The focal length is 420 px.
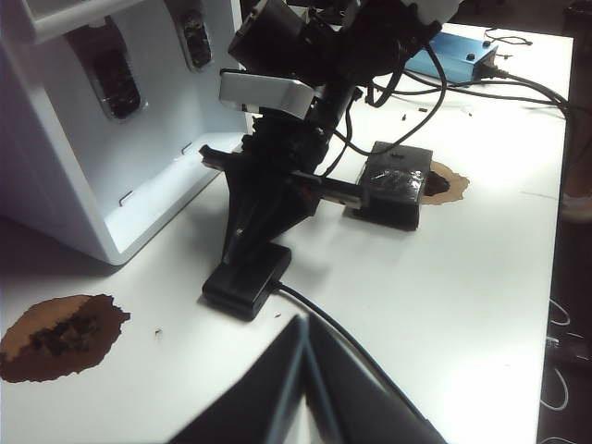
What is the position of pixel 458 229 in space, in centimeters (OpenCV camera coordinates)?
(15.5, 0.6, 42.2)

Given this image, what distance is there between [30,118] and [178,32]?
157mm

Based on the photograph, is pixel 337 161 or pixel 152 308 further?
pixel 337 161

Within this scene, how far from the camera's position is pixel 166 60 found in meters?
0.39

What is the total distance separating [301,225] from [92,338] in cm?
21.2

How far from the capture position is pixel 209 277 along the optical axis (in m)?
0.36

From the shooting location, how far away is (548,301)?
359 millimetres

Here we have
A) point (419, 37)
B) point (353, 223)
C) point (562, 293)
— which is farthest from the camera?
point (562, 293)

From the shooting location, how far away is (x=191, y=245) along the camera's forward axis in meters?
0.41

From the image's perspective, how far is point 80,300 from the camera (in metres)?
0.38

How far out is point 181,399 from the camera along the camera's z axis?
307 millimetres

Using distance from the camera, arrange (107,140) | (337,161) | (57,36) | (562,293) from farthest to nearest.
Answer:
1. (562,293)
2. (337,161)
3. (107,140)
4. (57,36)

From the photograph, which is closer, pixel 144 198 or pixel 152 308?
pixel 152 308

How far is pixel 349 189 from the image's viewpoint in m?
0.32

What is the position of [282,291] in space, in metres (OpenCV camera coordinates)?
(-0.019, 0.060, 0.365)

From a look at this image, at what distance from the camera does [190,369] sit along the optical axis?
32.2 cm

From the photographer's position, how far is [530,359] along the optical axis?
1.048 ft

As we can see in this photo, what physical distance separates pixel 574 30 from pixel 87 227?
2.77 meters

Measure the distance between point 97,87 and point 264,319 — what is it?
22.1 centimetres

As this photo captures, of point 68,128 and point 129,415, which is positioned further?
point 68,128

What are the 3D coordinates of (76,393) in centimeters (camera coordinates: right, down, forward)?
(-17.0, 12.7, 31.5)

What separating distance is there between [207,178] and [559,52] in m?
0.63

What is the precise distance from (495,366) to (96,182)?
1.230 ft
